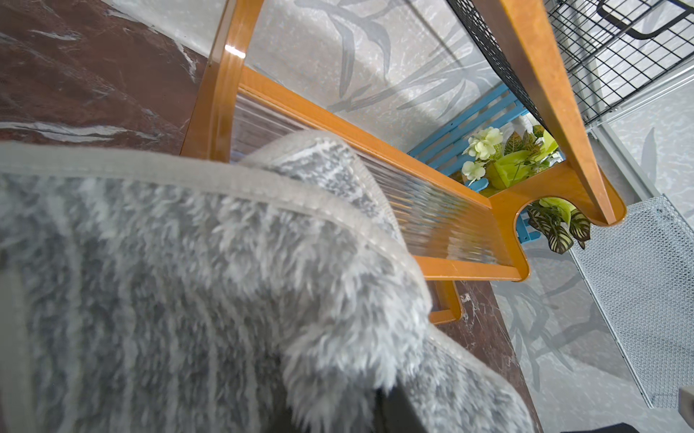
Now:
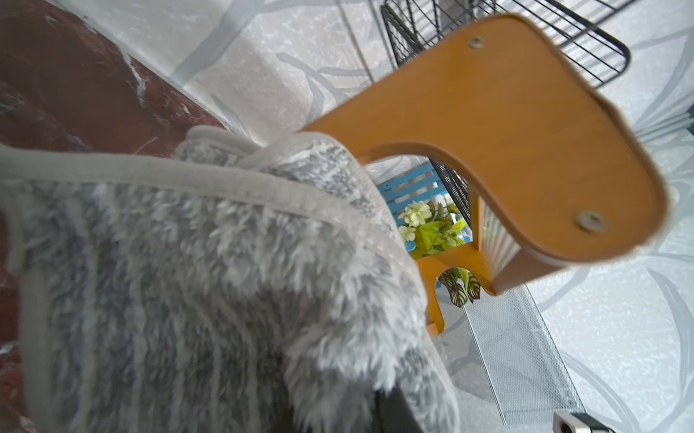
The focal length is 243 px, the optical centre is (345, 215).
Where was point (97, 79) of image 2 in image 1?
[159, 66]
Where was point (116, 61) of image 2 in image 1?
[173, 51]
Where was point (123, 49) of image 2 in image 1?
[178, 41]
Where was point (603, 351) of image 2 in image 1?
out of view
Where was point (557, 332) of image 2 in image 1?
out of view
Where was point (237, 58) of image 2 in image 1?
[262, 19]
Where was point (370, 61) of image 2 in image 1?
out of view
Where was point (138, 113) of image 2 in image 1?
[191, 87]
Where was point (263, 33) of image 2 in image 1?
out of view
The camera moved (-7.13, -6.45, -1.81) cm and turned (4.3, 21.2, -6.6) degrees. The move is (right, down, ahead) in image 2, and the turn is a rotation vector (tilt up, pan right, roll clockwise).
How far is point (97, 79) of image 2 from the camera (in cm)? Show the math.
Same point in image 1: (159, 66)
Lens distortion: small, but non-square pixels can throw off triangulation
Depth ≈ 23.8 cm
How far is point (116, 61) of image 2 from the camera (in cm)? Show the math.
Same point in image 1: (173, 51)
Lens distortion: small, but non-square pixels can throw off triangulation
Depth ≈ 26.1 cm
